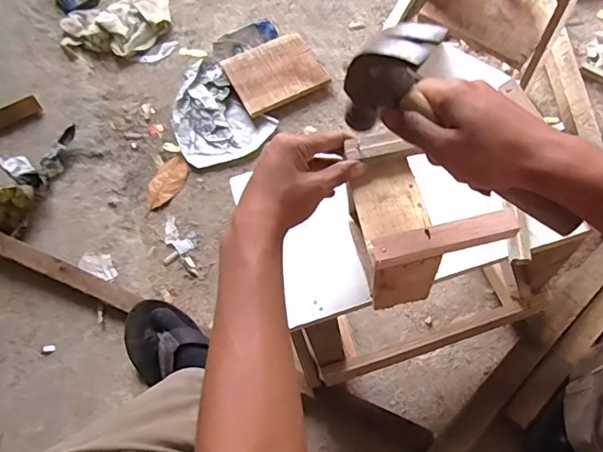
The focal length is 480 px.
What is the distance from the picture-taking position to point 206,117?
1013 mm

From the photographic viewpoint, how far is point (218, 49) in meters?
1.07

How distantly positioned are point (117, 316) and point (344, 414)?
40.0 cm

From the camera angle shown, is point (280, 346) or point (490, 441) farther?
point (490, 441)

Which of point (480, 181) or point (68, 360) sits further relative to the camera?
point (68, 360)

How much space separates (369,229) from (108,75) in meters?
0.84

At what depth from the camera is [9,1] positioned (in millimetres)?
1179

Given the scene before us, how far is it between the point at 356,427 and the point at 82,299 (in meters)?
0.49

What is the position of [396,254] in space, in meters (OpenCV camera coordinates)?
(0.085, 0.025, 0.416)

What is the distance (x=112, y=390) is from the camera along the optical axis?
78.8cm

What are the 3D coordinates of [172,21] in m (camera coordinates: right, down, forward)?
(-0.267, -0.437, 1.144)

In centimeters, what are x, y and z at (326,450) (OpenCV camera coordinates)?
(4.2, 35.0, 72.7)

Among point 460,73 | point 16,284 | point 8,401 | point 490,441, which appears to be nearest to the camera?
point 490,441

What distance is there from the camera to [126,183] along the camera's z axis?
977mm

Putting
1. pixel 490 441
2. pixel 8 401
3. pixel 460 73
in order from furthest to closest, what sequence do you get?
pixel 460 73 > pixel 8 401 > pixel 490 441

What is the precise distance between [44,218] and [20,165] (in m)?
0.10

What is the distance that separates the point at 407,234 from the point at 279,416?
193 mm

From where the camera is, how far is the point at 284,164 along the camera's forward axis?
1.429 feet

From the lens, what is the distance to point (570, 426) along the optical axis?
1.888 ft

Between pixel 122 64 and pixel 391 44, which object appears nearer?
pixel 391 44

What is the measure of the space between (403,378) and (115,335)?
0.47m

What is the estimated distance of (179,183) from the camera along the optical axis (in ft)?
3.18

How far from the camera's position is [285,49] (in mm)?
1050
